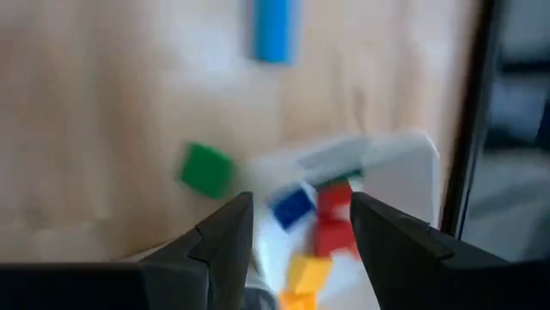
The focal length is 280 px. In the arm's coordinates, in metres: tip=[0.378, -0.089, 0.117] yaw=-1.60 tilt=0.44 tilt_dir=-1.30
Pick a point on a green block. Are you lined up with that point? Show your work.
Green block: pixel (207, 171)
Going straight down, the gripper lands at: (228, 147)
Error right in the image ≈ -0.017 m
Error up in the image ≈ -0.018 m
Image right, in the arm's axes = (cos(yaw), sin(yaw)) = (cos(-1.60), sin(-1.60)) = (-0.029, -1.000)
Image up, in the arm's axes = (-sin(yaw), cos(yaw)) = (1.000, -0.029)
Move = error right · image right + error up · image up = -0.017 · (-0.029, -1.000) + (-0.018) · (1.000, -0.029) = (-0.018, 0.018) m
New position = tip + move = (0.378, -0.089) + (-0.018, 0.018) = (0.360, -0.071) m
Distance to move = √((-0.018)² + 0.018²) = 0.025 m
Lined up (within 0.02 m)? 0.025 ≥ 0.02, so no
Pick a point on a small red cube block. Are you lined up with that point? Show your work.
Small red cube block: pixel (335, 237)
Going straight down, the gripper lands at: (228, 147)
Error right in the image ≈ 0.091 m
Error up in the image ≈ -0.087 m
Image right, in the arm's axes = (cos(yaw), sin(yaw)) = (cos(-1.60), sin(-1.60)) = (-0.029, -1.000)
Image up, in the arm's axes = (-sin(yaw), cos(yaw)) = (1.000, -0.029)
Move = error right · image right + error up · image up = 0.091 · (-0.029, -1.000) + (-0.087) · (1.000, -0.029) = (-0.090, -0.088) m
New position = tip + move = (0.378, -0.089) + (-0.090, -0.088) = (0.288, -0.177) m
Distance to move = √((-0.090)² + (-0.088)²) = 0.126 m
Lined up (within 0.02 m)? 0.126 ≥ 0.02, so no
